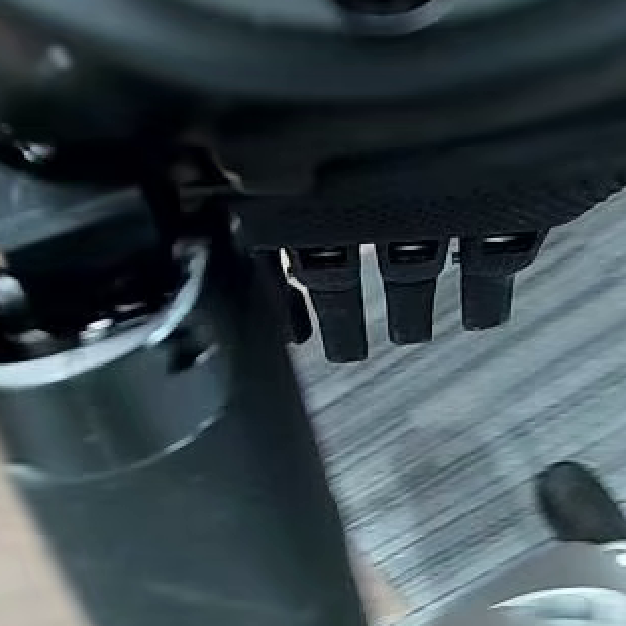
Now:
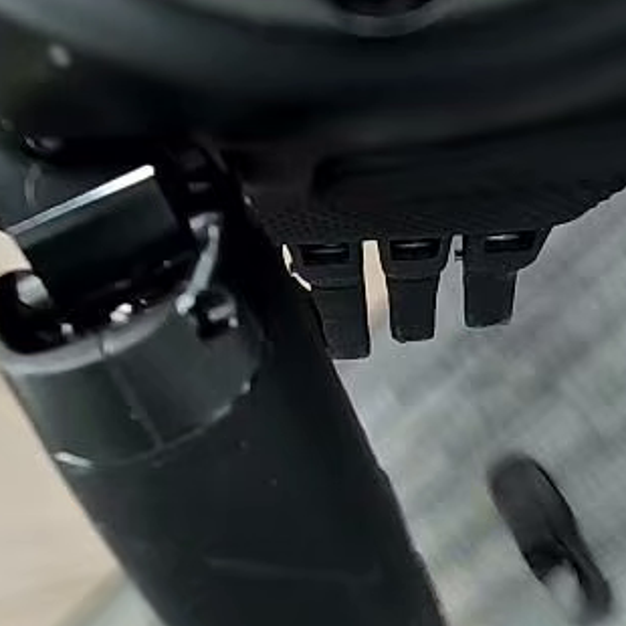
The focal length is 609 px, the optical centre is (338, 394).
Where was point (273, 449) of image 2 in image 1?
on the gripper
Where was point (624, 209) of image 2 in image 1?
hidden
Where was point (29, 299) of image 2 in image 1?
on the gripper
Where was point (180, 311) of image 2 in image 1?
moved
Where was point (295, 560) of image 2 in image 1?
on the gripper
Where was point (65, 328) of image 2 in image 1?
on the gripper
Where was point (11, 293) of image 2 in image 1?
on the gripper
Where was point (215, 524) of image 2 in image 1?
on the gripper
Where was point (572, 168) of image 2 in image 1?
on the gripper
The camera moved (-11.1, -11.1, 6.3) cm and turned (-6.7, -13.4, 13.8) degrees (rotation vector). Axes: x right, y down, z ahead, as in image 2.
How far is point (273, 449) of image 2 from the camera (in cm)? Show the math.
Match in image 1: it moves with the camera, so can't triangulate
Depth ≈ 6.8 cm
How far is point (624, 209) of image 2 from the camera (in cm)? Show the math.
Match in image 1: hidden, so can't triangulate
Depth ≈ 62.2 cm
